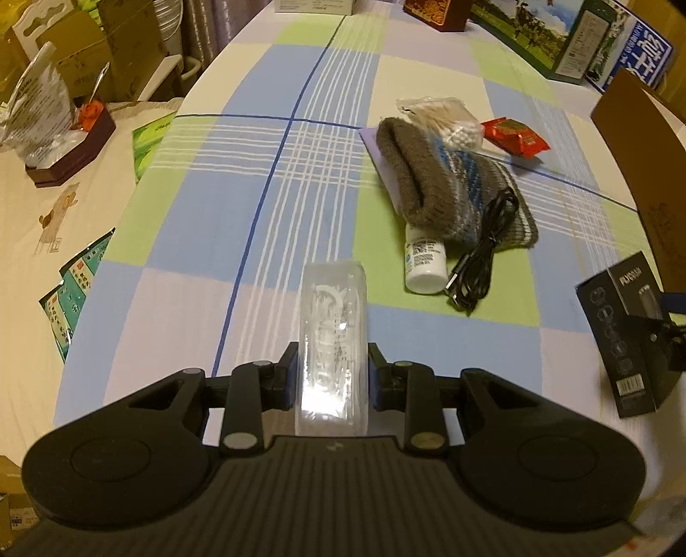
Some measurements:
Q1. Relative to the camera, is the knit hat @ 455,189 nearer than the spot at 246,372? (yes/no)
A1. no

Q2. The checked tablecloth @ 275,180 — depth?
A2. 9.7 in, roughly.

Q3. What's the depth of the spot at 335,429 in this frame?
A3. Roughly 4.3 in.

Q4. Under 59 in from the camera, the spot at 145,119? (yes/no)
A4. yes

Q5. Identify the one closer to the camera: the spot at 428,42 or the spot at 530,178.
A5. That would be the spot at 530,178.

